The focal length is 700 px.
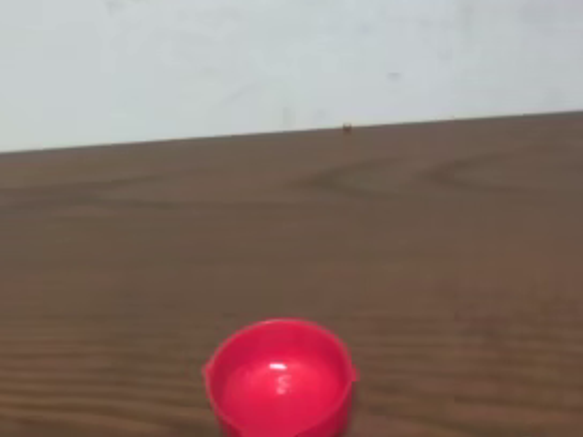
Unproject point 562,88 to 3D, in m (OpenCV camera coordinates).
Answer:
(0.213, -0.102, 0.599)

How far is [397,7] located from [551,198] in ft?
0.639

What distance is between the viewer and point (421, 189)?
1.659 ft

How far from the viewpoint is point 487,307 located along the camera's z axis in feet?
1.269

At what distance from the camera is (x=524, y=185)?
1.639ft

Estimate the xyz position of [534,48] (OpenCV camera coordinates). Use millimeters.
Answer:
(186, -132, 583)

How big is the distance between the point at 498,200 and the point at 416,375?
7.19 inches

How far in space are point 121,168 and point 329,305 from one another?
0.869 ft

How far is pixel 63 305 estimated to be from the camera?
41.3 cm

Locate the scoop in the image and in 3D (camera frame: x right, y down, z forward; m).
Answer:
(271, 412), at (-0.010, 0.089, 0.316)

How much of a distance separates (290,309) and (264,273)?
4.2 cm

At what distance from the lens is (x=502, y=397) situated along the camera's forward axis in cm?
32.8

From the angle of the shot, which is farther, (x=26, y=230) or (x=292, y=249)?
(x=26, y=230)

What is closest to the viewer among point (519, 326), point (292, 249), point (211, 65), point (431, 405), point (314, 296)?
point (431, 405)

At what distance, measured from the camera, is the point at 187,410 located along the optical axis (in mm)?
330

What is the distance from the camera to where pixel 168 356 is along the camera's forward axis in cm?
36.5

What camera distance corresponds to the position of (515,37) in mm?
580

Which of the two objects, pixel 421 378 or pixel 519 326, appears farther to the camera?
pixel 519 326
